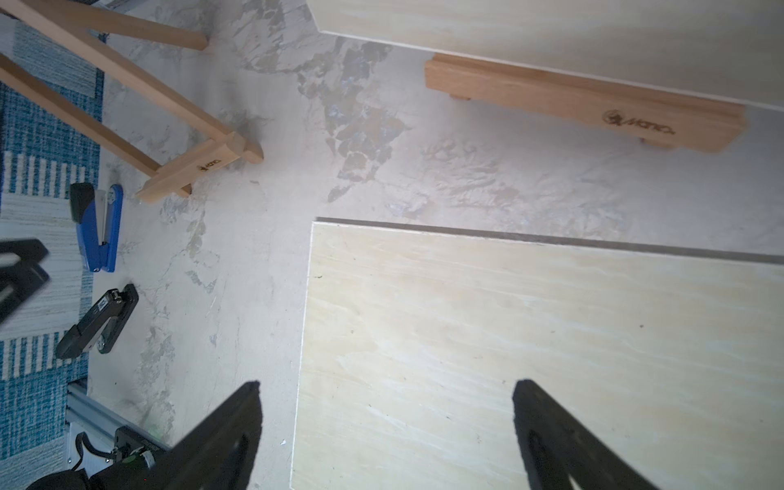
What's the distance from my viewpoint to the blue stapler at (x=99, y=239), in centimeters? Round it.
50cm
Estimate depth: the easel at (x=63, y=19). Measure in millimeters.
233mm
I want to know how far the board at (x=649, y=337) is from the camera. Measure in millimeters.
203mm
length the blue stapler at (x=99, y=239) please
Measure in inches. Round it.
5in
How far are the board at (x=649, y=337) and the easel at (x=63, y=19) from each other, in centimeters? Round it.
53cm
